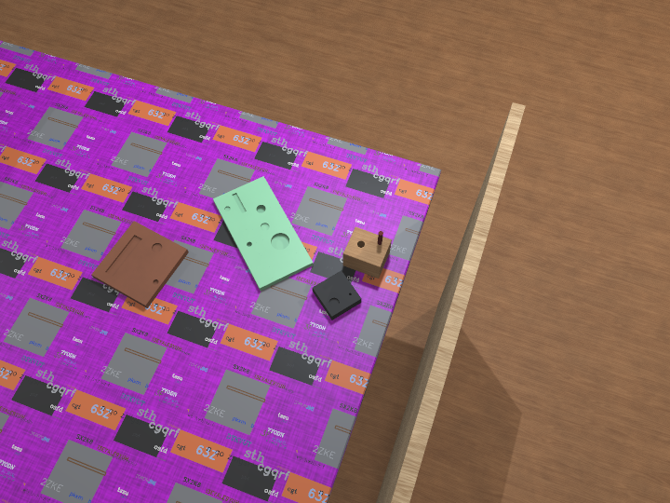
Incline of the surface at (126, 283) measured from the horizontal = 0°
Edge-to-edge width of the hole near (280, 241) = 3.2 cm
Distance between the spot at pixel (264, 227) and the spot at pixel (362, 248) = 18.3 cm
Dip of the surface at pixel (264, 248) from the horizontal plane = 0°
